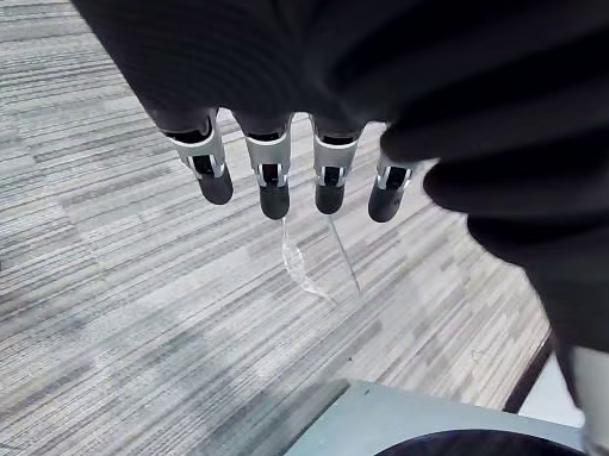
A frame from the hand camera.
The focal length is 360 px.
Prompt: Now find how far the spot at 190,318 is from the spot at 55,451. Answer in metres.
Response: 0.219 m

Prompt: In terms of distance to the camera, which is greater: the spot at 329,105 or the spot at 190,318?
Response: the spot at 190,318

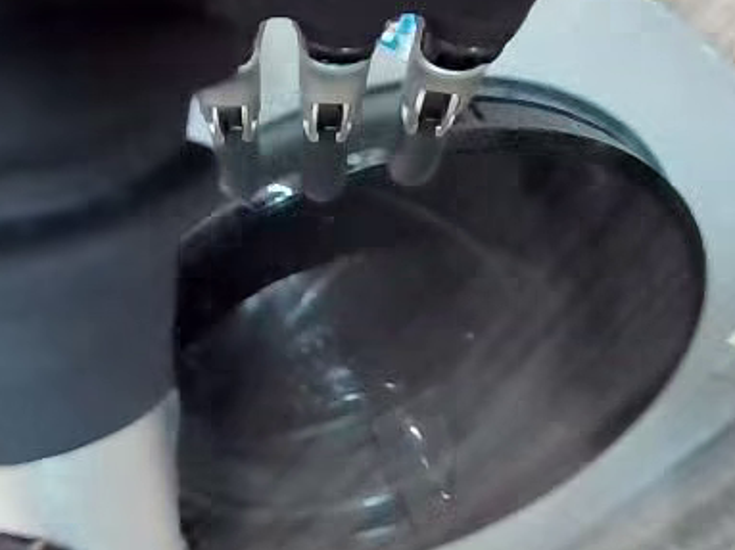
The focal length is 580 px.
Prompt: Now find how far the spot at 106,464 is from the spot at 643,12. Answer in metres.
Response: 0.310 m

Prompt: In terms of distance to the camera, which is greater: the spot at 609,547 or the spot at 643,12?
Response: the spot at 609,547

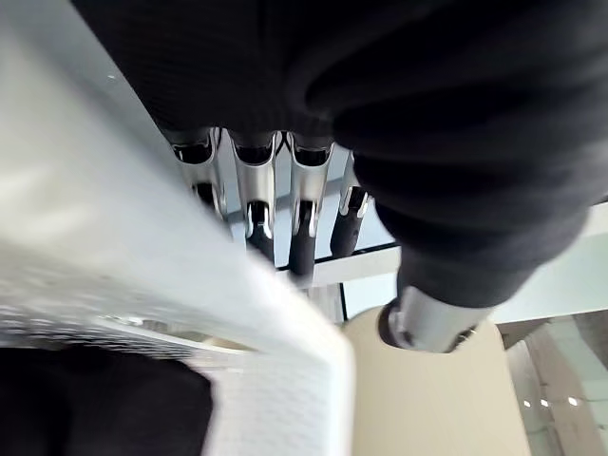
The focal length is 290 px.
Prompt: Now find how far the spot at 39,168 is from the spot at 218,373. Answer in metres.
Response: 0.131 m

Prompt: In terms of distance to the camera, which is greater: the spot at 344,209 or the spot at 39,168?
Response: the spot at 344,209

